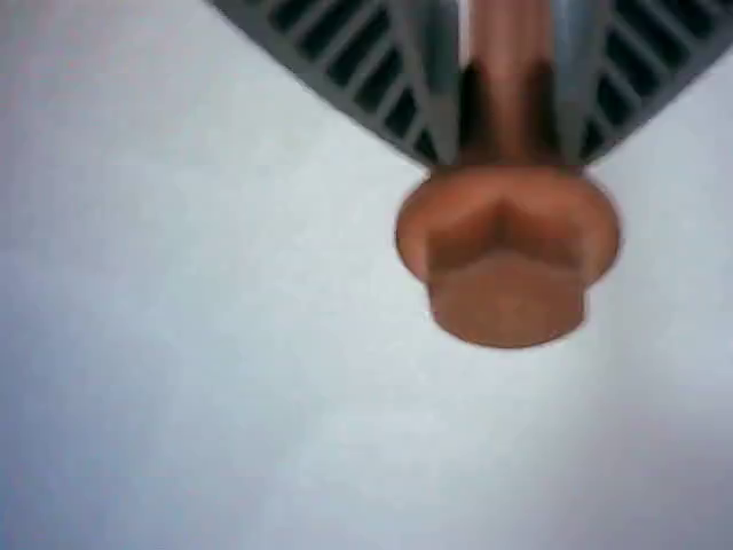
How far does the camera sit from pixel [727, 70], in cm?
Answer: Around 14.7 cm
